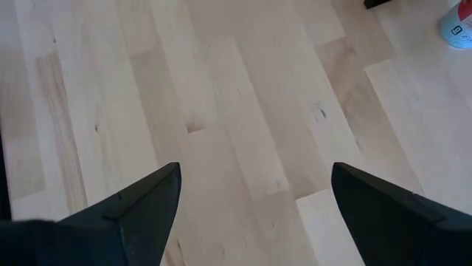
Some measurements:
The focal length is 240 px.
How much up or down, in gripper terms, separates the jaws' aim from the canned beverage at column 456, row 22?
Go 7.8 centimetres up.

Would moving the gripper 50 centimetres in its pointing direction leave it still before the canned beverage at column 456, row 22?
No.

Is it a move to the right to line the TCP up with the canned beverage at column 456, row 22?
Yes.

